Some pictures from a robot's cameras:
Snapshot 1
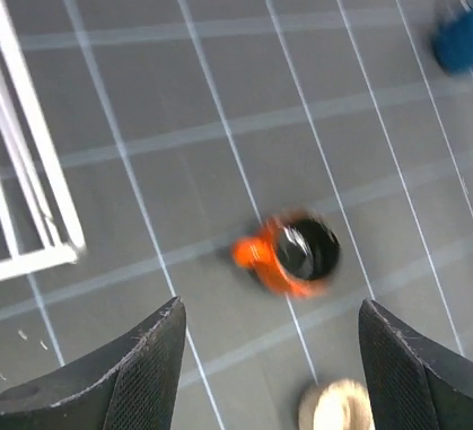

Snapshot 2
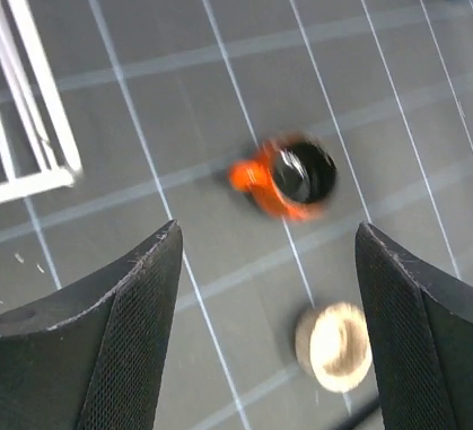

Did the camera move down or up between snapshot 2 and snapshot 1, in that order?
up
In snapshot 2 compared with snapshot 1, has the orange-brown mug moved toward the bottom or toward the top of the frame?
toward the top
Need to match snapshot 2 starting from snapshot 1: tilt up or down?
down
